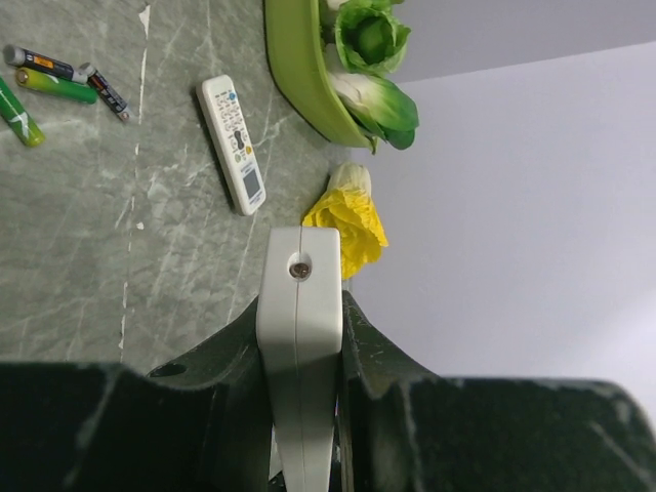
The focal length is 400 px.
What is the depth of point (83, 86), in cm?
24.3
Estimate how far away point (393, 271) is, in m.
0.857
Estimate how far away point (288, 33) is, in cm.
47.7
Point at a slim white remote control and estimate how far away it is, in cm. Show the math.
Position in the image: (219, 103)
Endpoints: (212, 79), (253, 212)
Span in pixels = sqrt((253 - 212)^2 + (212 - 79)^2) = 139 px
Real span: about 12.9 cm
Distance = focal length * real span / span in pixels = 400 * 12.9 / 139 = 37.1 cm
